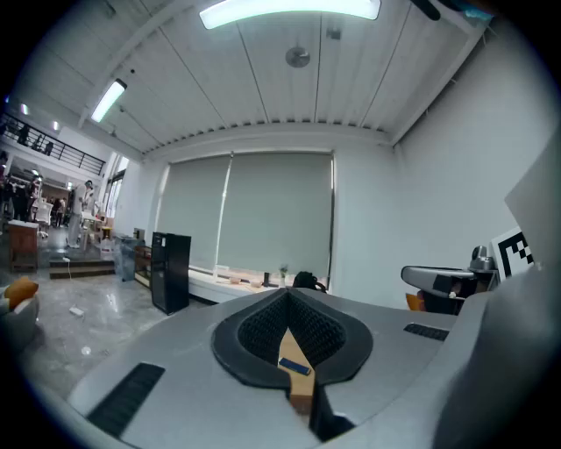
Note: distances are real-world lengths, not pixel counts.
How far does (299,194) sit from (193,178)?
203.6 centimetres

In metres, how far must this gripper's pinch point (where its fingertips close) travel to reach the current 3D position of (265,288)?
1.904

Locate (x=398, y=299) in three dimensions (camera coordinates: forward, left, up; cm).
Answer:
(136.1, -158.1, -106.7)

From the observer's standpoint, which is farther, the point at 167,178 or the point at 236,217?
the point at 167,178

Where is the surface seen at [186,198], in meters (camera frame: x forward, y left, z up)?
(2.145, 1.865, 0.466)

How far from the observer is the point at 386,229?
1.523m

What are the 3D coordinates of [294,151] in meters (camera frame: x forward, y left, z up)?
(1.987, -0.144, 1.167)

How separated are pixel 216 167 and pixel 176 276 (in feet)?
6.134

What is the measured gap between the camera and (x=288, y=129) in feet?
5.753

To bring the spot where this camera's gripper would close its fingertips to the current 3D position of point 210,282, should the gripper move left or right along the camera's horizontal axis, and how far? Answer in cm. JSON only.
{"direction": "left", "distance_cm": 109.2}

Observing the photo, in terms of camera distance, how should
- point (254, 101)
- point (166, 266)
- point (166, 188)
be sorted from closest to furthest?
point (166, 266) < point (254, 101) < point (166, 188)

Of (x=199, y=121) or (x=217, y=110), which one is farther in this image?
(x=199, y=121)

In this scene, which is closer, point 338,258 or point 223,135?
point 338,258

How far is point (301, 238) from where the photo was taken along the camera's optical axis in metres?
1.840

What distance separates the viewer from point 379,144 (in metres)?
1.663

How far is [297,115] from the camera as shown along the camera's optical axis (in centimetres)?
161.6

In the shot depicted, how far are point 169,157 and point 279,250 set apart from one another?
10.037 ft

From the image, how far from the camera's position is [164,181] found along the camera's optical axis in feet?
7.446

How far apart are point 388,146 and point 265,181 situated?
211.2cm

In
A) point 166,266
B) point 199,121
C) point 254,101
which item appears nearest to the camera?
point 166,266

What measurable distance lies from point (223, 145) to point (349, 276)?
9.258 ft

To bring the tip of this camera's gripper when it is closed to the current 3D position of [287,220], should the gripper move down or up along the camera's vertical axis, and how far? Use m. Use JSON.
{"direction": "up", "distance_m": 0.093}

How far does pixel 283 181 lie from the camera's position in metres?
1.966

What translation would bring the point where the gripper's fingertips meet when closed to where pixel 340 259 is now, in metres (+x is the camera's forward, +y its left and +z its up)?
(1.437, -0.679, -0.392)

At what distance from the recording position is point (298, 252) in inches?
71.81

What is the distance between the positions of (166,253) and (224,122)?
210.4 centimetres

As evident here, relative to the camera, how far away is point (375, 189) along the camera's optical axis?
1600 millimetres
